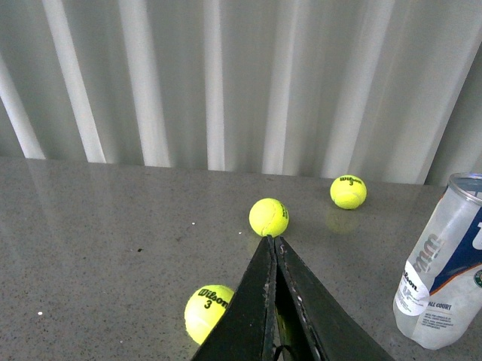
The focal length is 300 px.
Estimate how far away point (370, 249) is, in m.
0.513
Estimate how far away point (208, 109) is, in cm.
65.4
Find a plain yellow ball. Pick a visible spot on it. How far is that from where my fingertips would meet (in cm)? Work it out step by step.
Where the fingertips would meet: at (267, 248), depth ≈ 10.2 cm
Plain yellow ball: at (349, 188), depth ≈ 58.2 cm
Ahead = object depth - fingertip depth = 58.2 - 10.2 = 48.0 cm
Right of the fingertips ≈ 20.1 cm
Down from the fingertips ≈ -1.4 cm
Distance = √(ahead² + right² + down²) = √(48.0² + 20.1² + (-1.4)²) = 52.1 cm
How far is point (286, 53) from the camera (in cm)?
58.0
